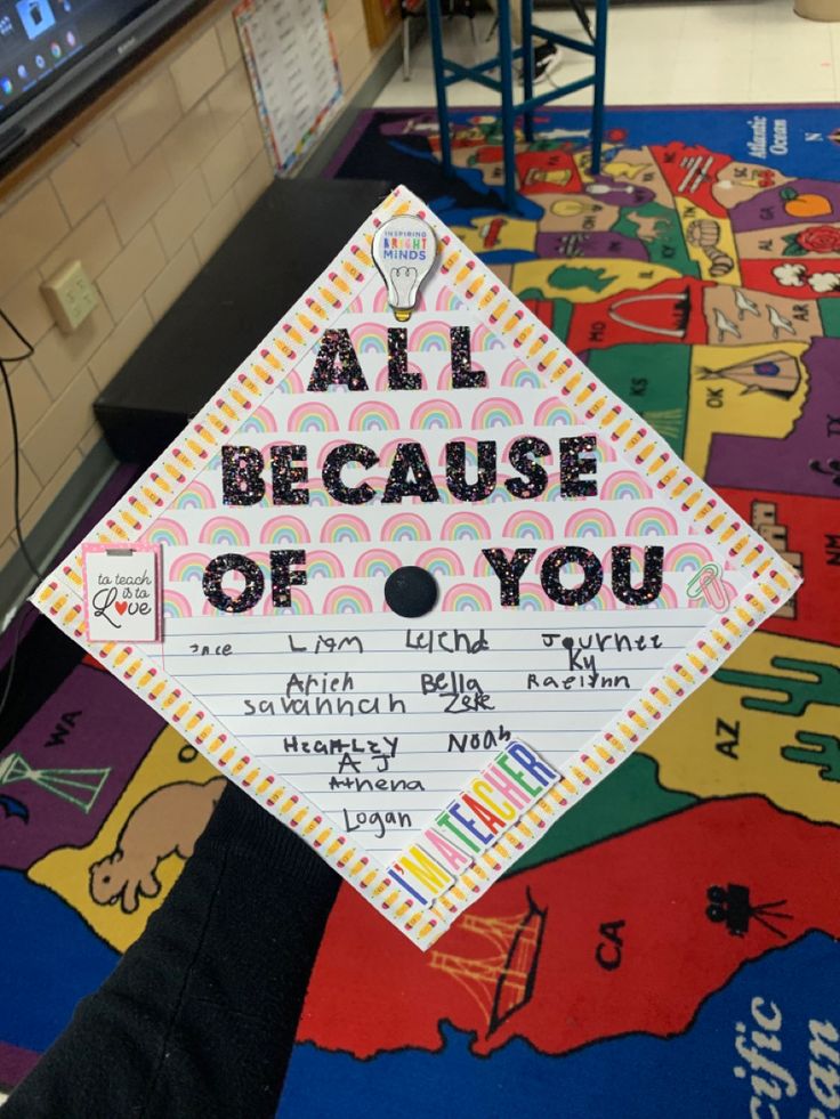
Looking at the pink sticker with heart at column 122, row 592, how wide is it?
Options: 2 cm | 3 cm
Answer:
3 cm
Could a parallel gripper set to 5 cm close around the lightbulb sticker at column 404, row 260?
Options: No | Yes
Answer:
Yes
How long is the handwritten student name list please?
Options: 55 cm | 36 cm | 84 cm | 23 cm
Answer:
23 cm
The length of the lightbulb sticker at column 404, row 260 is what?
Options: 1 cm | 4 cm | 2 cm
Answer:
4 cm
Guess how far the pink sticker with heart at column 122, row 592 is from the lens.
Options: 18 cm | 31 cm | 54 cm
Answer:
54 cm
The lightbulb sticker at column 404, row 260 is how far from the camera?
Options: 50 cm | 27 cm
Answer:
50 cm
How far is it from the pink sticker with heart at column 122, row 592 over to the lightbulb sticker at column 404, row 260?
Options: 6 cm | 8 cm | 19 cm | 13 cm
Answer:
19 cm
